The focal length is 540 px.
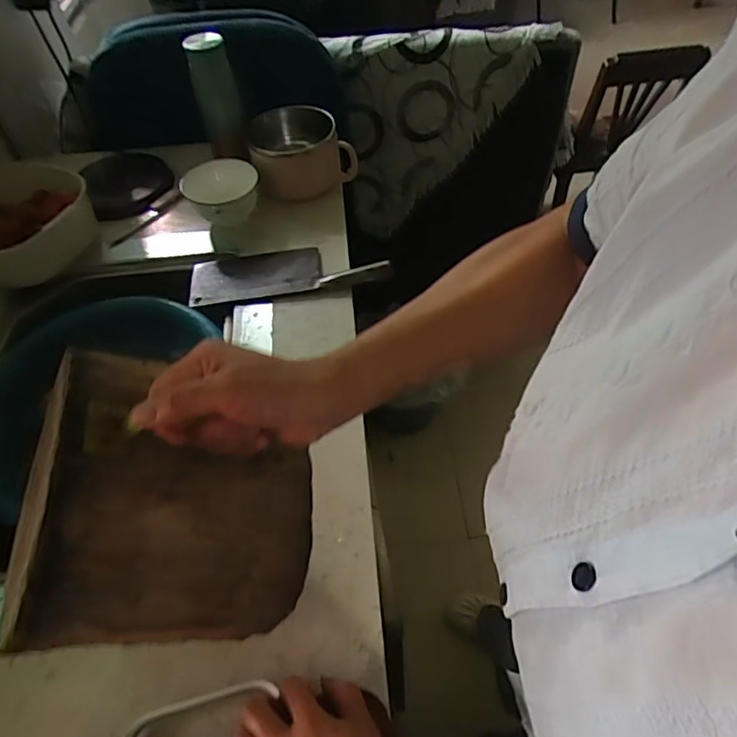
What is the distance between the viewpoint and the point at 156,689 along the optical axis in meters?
0.453

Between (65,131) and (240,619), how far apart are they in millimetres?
1164

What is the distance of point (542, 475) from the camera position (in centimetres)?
23.8

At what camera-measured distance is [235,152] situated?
938 mm

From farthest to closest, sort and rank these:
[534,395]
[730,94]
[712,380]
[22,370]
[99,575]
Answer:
1. [22,370]
2. [99,575]
3. [534,395]
4. [730,94]
5. [712,380]

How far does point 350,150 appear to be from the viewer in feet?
2.736

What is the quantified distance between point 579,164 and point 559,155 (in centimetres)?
45.7

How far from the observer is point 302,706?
391mm

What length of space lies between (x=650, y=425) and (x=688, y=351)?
2.9cm

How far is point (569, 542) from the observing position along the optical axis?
0.715 ft

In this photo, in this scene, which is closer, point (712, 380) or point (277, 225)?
point (712, 380)

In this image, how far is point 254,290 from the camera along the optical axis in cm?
73.9

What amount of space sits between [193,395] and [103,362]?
0.095 metres

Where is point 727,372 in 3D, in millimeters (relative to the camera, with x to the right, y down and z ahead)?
(116, 1, 175)

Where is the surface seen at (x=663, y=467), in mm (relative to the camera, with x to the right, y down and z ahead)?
(101, 34, 187)

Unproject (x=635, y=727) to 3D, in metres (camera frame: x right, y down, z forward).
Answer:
(0.084, 0.113, 0.171)

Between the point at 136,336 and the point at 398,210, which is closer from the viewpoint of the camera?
the point at 136,336

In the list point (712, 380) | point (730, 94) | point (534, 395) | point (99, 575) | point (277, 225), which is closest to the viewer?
point (712, 380)

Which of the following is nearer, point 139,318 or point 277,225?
point 139,318

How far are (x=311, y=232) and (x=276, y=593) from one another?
656 millimetres

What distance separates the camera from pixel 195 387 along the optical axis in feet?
0.991

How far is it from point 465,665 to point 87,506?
1.076 metres

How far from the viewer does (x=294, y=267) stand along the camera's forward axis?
75.2 cm
